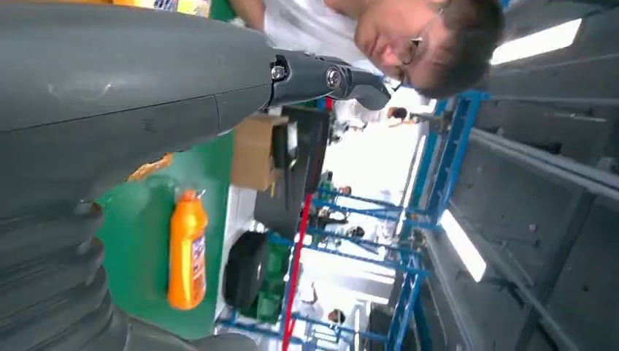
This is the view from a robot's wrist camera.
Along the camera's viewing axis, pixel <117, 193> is 51.1 cm out.
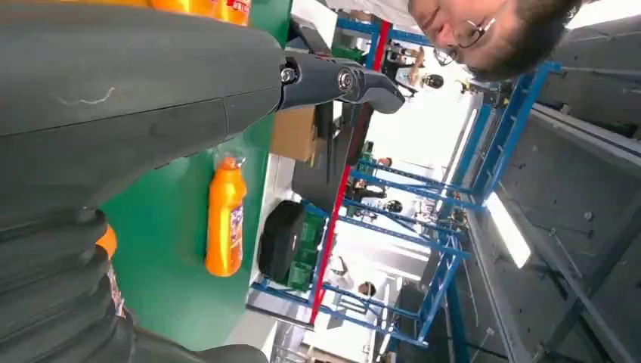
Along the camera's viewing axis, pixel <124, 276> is 50.2 cm out.
